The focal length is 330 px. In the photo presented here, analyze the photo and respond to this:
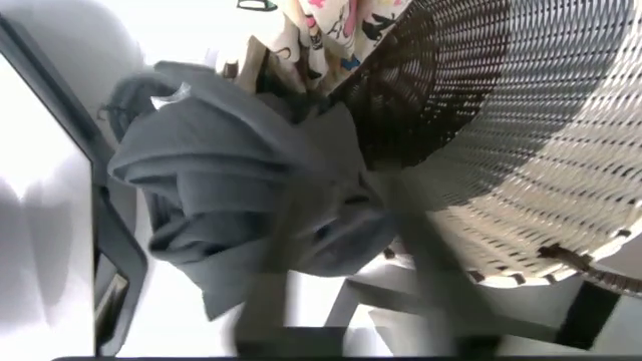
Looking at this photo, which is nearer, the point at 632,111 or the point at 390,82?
the point at 632,111

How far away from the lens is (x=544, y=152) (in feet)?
1.23

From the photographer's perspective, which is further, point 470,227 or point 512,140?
point 512,140

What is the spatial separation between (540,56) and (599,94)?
0.12m

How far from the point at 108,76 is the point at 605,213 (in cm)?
64.5

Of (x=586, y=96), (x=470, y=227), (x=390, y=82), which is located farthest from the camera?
(x=390, y=82)

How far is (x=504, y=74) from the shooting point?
0.50 metres

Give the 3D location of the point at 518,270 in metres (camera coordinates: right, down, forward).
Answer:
(0.146, 0.066, 0.235)

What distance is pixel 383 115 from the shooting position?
0.64 m

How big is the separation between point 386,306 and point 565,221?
0.50m

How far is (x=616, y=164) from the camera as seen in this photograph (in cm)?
29.8

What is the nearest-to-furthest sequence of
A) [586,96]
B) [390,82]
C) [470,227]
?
[470,227], [586,96], [390,82]

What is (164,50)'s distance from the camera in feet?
1.71

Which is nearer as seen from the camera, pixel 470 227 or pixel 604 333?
pixel 470 227

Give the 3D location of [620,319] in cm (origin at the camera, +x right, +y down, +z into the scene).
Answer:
(85.5, 39.6, 90.7)

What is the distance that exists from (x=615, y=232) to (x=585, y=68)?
0.867 ft

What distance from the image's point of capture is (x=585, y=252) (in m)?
0.24

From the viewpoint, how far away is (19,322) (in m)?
0.35

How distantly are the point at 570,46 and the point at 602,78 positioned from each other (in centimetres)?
7.4

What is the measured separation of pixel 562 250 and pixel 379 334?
0.45 meters

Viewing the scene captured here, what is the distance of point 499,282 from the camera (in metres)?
0.23

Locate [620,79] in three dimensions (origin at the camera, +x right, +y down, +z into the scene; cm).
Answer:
(34.3, -11.4, 36.5)

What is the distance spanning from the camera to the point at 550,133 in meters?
0.39
